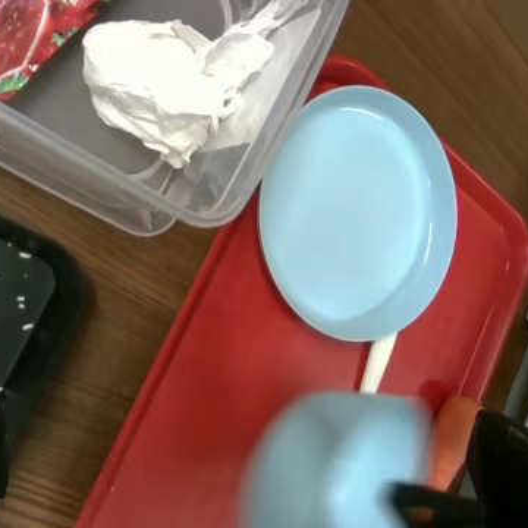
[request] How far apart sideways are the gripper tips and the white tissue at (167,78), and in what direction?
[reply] left: 3.7 cm
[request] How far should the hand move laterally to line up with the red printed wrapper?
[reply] left: 10.8 cm
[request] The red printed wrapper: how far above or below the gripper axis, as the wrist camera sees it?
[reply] up: 7.7 cm
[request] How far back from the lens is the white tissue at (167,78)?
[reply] 24.0 cm
